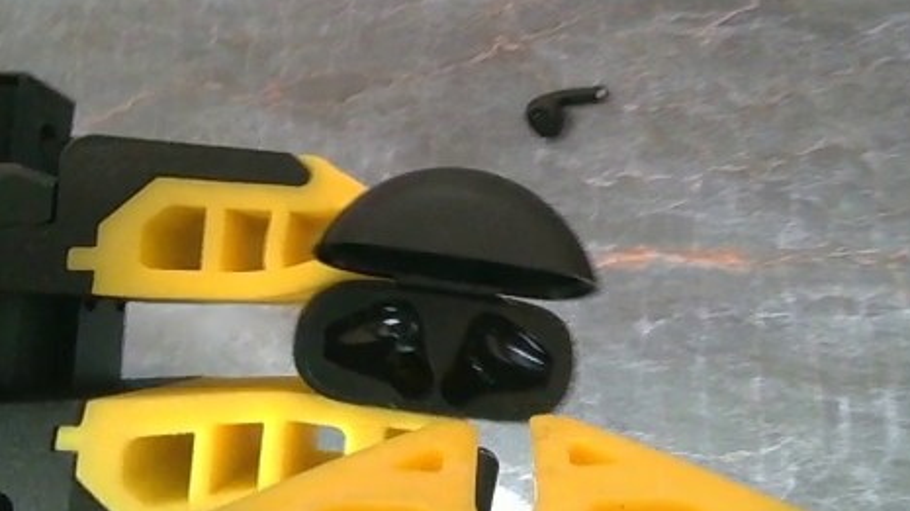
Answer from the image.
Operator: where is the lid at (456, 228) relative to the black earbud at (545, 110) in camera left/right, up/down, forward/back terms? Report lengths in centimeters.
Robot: Left by 2 centimetres, then down by 3 centimetres, then back by 18 centimetres
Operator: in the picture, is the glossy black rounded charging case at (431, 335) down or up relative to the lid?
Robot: Down
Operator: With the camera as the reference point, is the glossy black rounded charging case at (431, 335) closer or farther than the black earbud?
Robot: Closer
